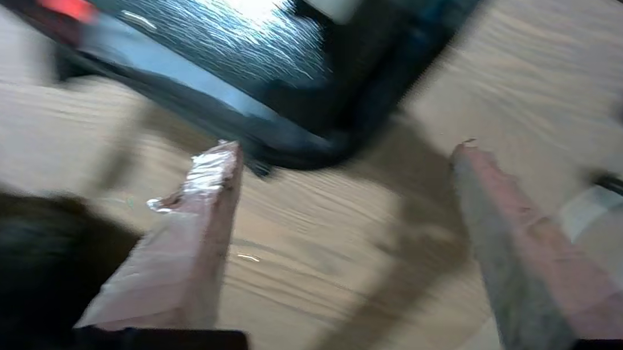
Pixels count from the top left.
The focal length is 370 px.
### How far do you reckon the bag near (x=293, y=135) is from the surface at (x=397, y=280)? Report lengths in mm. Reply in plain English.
It's about 352 millimeters.

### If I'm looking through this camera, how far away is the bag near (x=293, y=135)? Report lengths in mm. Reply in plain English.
Looks like 260 millimeters.

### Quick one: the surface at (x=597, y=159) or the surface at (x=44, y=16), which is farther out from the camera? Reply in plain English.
The surface at (x=597, y=159) is deeper.

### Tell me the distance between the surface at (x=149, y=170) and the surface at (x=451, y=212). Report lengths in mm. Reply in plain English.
~377 millimeters

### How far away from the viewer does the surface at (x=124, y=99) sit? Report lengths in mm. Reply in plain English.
387 millimeters from the camera.

